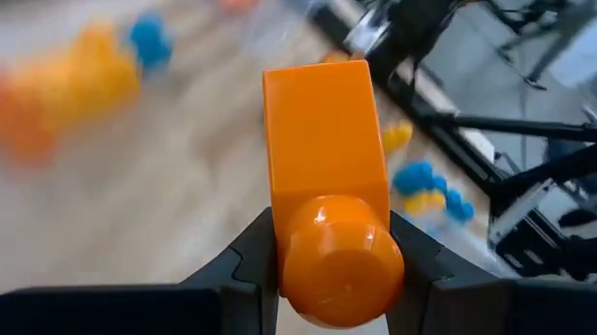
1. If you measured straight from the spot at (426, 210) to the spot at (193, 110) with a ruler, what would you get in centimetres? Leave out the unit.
35.3
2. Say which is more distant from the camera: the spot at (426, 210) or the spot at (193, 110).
spot at (426, 210)
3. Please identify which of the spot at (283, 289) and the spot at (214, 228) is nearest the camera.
spot at (283, 289)
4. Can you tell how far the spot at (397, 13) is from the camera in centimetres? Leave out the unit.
52.5
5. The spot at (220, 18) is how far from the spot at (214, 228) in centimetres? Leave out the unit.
32.7
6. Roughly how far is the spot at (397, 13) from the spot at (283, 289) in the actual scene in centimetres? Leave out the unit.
56.0
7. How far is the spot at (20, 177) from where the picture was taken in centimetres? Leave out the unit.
26.2
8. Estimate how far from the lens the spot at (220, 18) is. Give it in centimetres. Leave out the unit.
47.6
